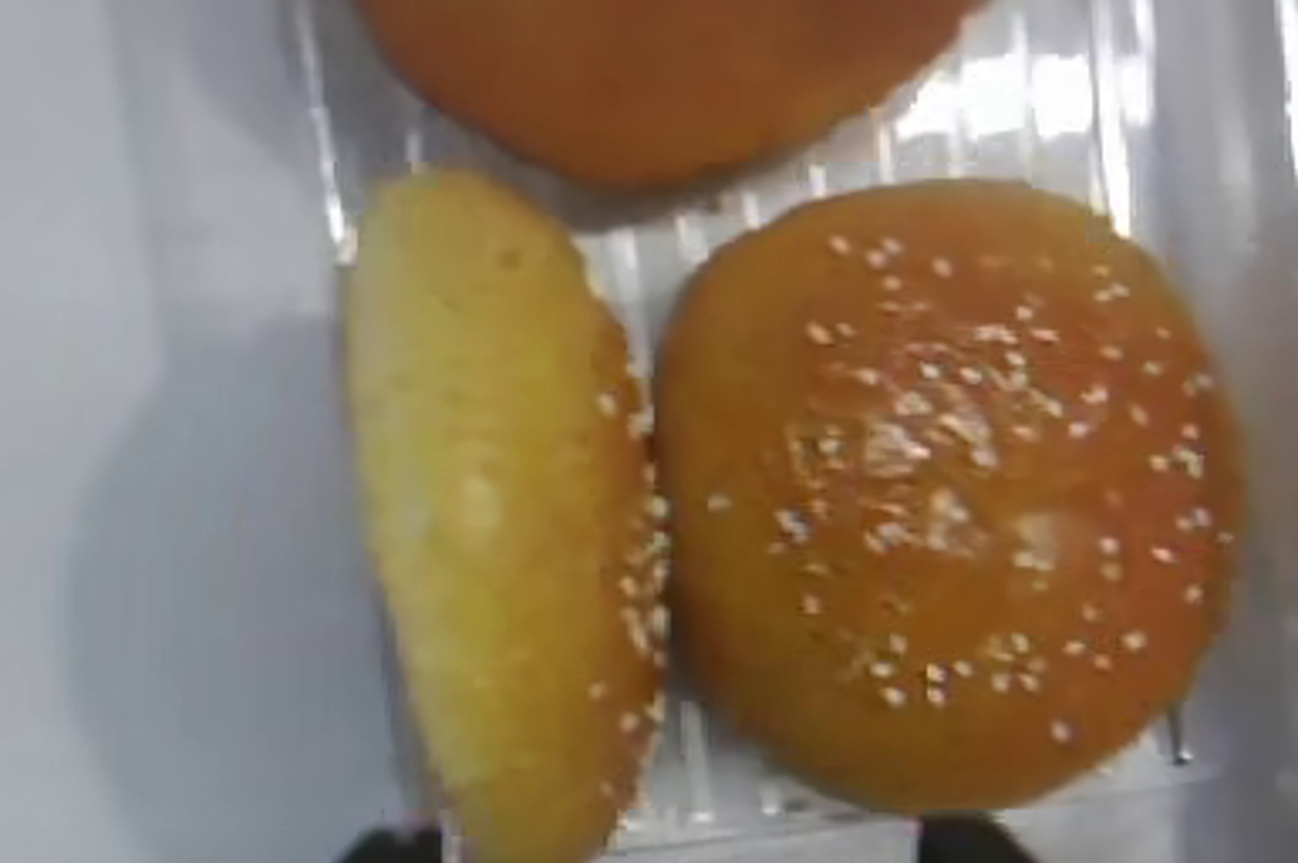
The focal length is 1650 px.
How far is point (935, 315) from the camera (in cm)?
22.5
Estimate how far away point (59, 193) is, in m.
0.27
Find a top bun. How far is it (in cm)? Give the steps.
Location: (635, 42)
Opposite edges: (382, 40), (949, 40)
Size in pixels = 949 − 382 = 567 px
Real size ≈ 8.1 cm
Distance from the camera = focal length × real size ÷ size in pixels = 1650 × 8.1 ÷ 567 = 23.6 cm
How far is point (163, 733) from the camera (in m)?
0.28
